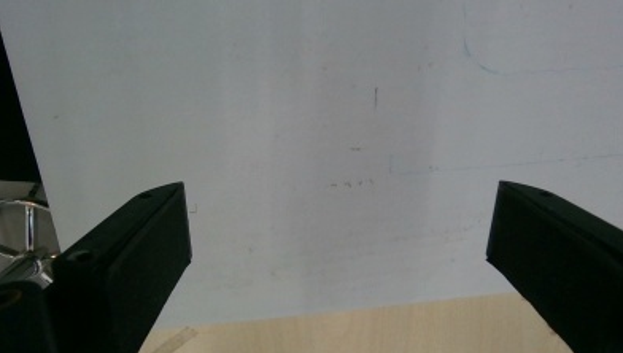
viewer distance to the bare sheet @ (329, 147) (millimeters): 251
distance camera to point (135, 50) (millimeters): 216
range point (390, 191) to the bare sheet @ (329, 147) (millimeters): 60
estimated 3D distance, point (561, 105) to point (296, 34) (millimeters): 210
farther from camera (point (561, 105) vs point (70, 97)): point (561, 105)
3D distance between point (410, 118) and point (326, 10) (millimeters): 95
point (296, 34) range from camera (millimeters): 225
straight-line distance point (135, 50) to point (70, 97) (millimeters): 53
